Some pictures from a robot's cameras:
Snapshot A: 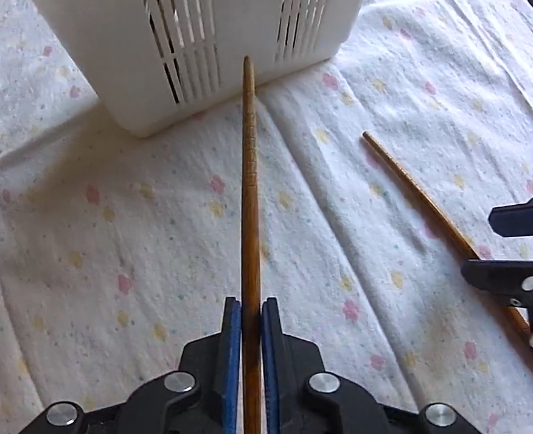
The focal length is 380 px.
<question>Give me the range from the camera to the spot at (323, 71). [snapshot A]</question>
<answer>202 millimeters</answer>
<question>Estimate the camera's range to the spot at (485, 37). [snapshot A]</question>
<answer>221 millimeters</answer>
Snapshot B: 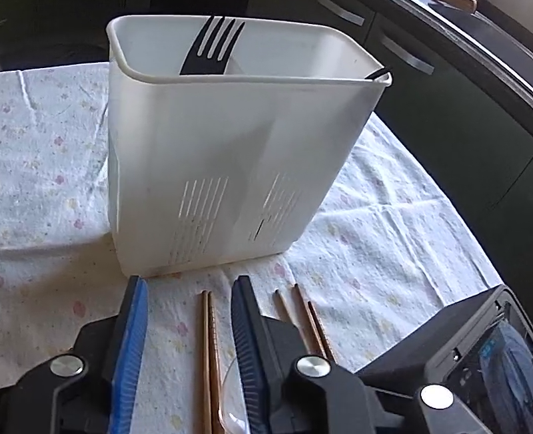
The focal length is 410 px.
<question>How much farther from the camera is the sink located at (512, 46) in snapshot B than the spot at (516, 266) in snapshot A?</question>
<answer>736 millimeters</answer>
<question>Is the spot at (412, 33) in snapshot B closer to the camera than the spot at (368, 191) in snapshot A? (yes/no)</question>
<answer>No</answer>
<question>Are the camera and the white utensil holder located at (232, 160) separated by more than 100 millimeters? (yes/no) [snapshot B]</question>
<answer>Yes</answer>
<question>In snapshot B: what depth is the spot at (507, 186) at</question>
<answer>620 millimeters</answer>
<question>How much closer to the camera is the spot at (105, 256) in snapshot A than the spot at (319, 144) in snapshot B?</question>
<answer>45 millimeters</answer>
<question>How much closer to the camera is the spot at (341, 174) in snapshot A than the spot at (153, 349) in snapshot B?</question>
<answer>47 millimeters</answer>
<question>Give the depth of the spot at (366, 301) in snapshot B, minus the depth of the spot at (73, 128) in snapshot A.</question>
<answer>121 millimeters</answer>
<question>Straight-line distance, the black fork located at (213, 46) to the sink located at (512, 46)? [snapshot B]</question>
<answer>1009 millimeters</answer>
